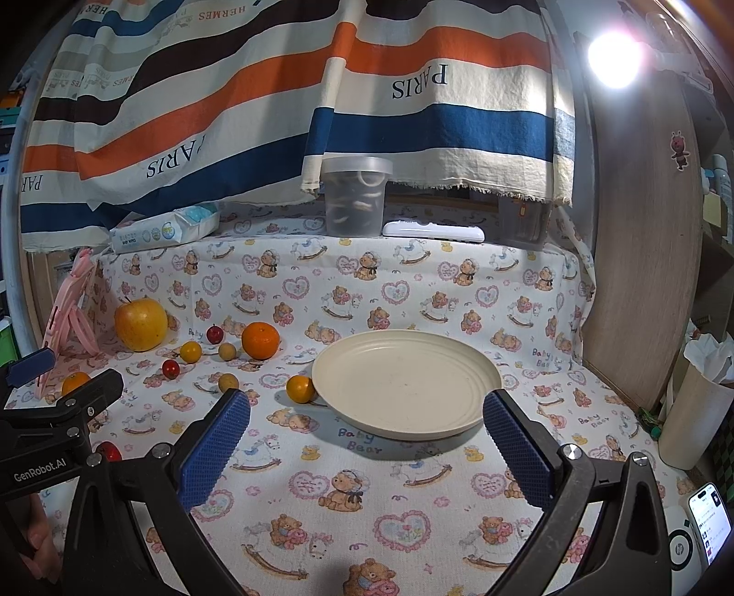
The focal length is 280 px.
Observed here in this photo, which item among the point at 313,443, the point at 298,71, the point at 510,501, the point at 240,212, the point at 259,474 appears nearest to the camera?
the point at 510,501

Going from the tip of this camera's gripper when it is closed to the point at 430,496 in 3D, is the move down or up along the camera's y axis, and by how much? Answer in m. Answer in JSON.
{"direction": "down", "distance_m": 0.094}

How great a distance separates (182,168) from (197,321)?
0.818 ft

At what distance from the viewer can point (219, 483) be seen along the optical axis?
0.513 ft

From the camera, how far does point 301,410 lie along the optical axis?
25.3cm

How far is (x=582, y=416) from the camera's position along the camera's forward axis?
0.766 ft

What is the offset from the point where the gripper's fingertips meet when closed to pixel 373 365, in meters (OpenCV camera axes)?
(0.005, 0.029, 0.193)

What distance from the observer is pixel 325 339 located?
15.07 inches

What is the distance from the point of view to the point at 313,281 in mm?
369

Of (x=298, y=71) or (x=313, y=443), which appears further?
(x=298, y=71)

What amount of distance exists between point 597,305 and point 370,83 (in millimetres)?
496

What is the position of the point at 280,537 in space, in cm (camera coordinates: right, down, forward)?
(-5.4, 14.1, 12.5)

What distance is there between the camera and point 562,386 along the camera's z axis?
28.1cm

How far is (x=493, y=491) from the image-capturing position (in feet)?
0.521

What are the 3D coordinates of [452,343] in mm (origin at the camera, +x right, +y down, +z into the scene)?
(109, 44, 348)

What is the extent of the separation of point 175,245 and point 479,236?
0.448m

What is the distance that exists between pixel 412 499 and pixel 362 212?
0.322 meters

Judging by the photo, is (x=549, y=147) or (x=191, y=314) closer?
(x=549, y=147)

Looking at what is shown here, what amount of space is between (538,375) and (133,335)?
558mm

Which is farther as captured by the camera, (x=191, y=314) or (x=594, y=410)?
(x=191, y=314)

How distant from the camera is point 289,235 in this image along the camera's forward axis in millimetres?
384

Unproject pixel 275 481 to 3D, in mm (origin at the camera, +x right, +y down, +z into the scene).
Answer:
(-67, 124, 169)

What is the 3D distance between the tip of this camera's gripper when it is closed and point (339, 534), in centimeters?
10.4

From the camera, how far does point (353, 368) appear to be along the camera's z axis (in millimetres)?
313

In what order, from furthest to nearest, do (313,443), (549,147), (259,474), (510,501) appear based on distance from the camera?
(549,147), (313,443), (259,474), (510,501)

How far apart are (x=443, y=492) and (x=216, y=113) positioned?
1.728 feet

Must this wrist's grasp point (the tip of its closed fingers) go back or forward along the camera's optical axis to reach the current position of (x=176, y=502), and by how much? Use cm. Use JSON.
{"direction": "back", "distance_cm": 8.8}
